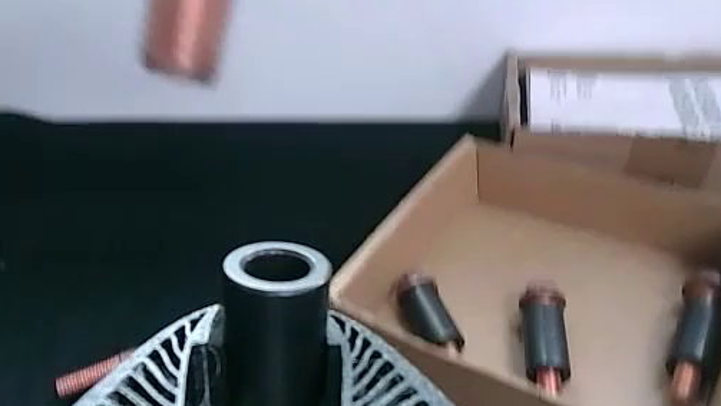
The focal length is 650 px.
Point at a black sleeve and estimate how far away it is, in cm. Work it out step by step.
Location: (277, 359)
Endpoints: (223, 348), (328, 351)
Size in pixels = sqrt((328 - 223)**2 + (351 - 348)**2) = 105 px
True size ~ 2.0 cm
Depth = focal length * true size / size in pixels = 650 * 2.0 / 105 = 12.4 cm
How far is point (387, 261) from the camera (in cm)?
31.2
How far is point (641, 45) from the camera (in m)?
0.42
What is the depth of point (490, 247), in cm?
35.3
